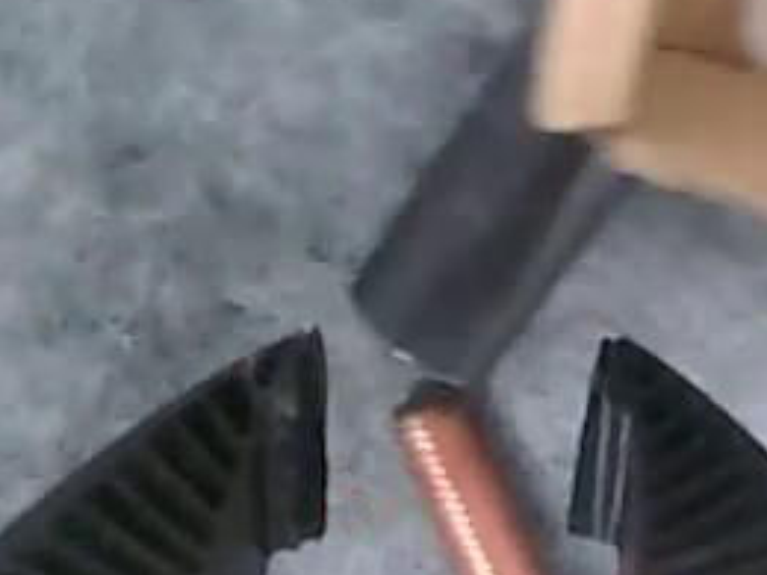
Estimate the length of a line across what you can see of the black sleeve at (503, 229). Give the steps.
True span ≈ 1.9 cm
Edges: (425, 166), (560, 276)
Span in pixels = √((560 - 425)² + (276 - 166)²) = 174 px
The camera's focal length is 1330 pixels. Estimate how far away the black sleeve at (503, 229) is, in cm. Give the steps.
Depth = focal length · true span / span in pixels = 1330 · 1.9 / 174 = 14.5 cm
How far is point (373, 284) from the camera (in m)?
0.151
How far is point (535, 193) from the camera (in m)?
0.141
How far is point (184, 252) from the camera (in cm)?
16.0
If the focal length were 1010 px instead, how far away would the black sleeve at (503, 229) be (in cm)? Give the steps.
Depth = focal length · true span / span in pixels = 1010 · 1.9 / 174 = 11.0 cm
